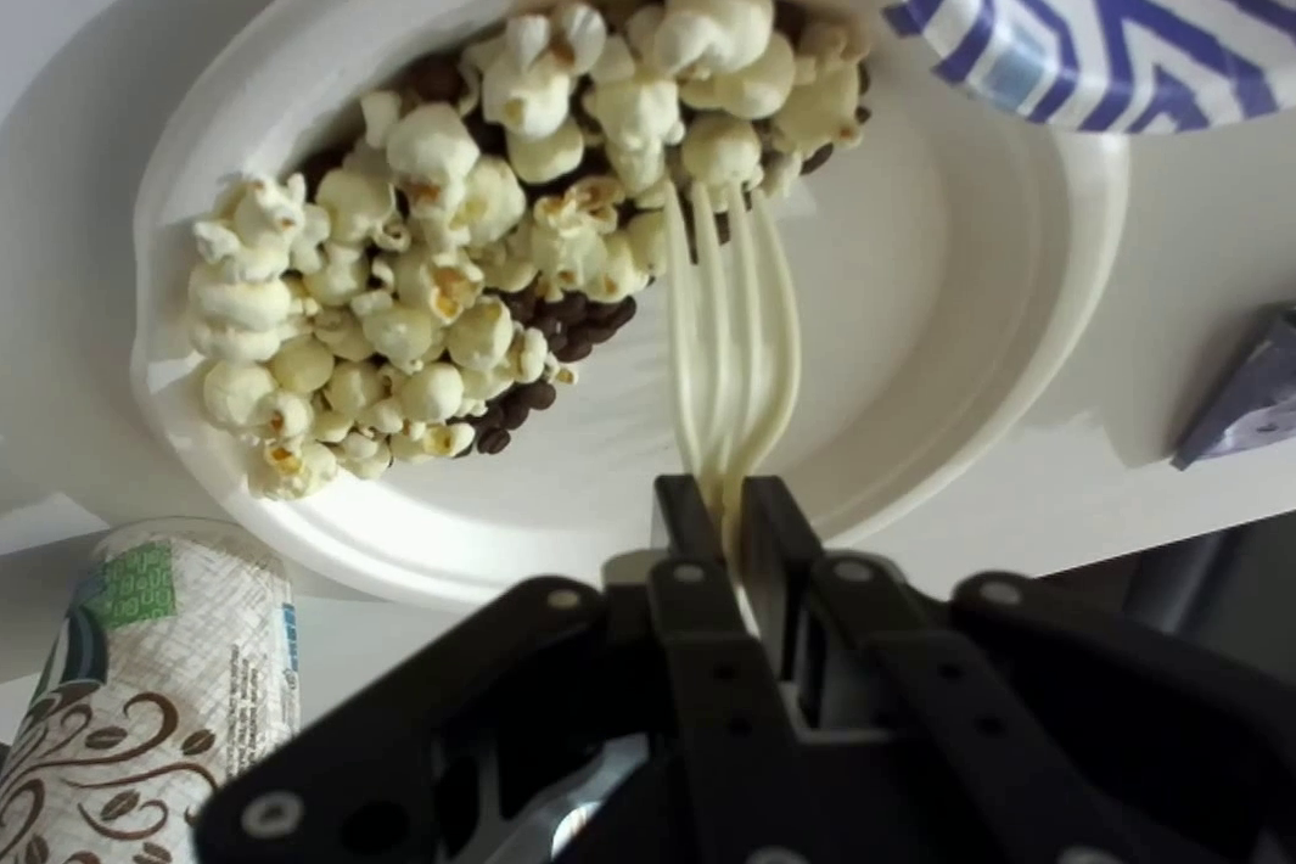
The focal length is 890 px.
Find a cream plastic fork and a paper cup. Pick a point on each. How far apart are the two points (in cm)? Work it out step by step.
Cream plastic fork: at (740, 354), depth ≈ 16.9 cm
Paper cup: at (133, 718), depth ≈ 21.5 cm
Difference in the image plane ≈ 16.0 cm
Depth difference = 21.5 - 16.9 = 4.6 cm
Straight-line distance = √(difference in the image plane² + depth difference²) = √(16.0² + 4.6²) = 16.6 cm
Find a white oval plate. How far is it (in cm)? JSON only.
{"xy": [1069, 256], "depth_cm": 19.5}
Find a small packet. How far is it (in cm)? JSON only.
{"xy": [1269, 390], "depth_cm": 25.9}
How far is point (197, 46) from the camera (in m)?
0.158
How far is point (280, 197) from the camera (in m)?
0.157
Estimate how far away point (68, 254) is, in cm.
18.7
